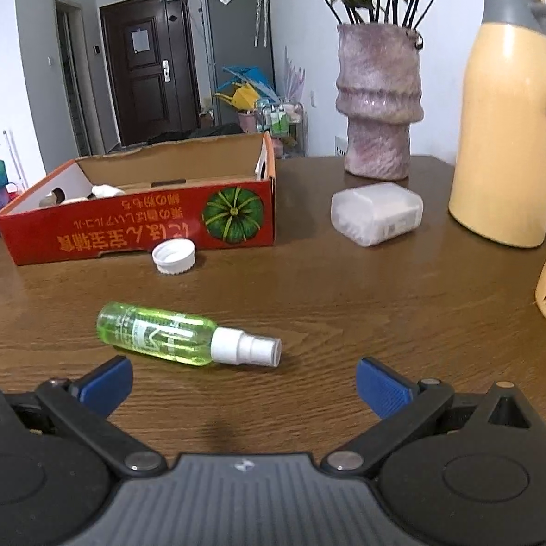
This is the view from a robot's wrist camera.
(1) Reading the image from its top edge downward, does the white cap located at (233, 346) come before the flower vase located at (379, 87)?
Solution: no
(2) To tow the white cap located at (233, 346) farther from the flower vase located at (379, 87), which way should the robot drag it, right or left?
Solution: left
(3) With fake shallow focus locked on the nearest part of the scene, which of the white cap located at (233, 346) or the flower vase located at (379, 87) would look crisper?
Solution: the white cap
(4) After turning the printed photo 360 degrees, which side of the white cap located at (233, 346) is the flower vase located at (379, 87) on, right or left?
Solution: right
